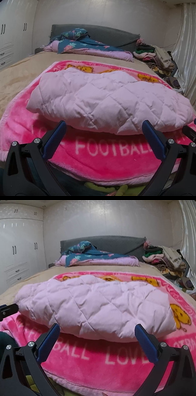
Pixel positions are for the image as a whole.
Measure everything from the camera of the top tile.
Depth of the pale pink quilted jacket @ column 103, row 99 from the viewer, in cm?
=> It's roughly 21.5 centimeters from the lens.
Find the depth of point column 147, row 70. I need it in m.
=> 1.104 meters.
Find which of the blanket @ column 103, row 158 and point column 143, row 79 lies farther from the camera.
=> I think point column 143, row 79.
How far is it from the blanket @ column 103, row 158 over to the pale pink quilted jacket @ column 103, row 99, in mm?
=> Just about 147 millimeters.
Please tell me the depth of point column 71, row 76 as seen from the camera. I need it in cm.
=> About 28.2 centimeters.
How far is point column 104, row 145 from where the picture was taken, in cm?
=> Its depth is about 22.2 centimeters.
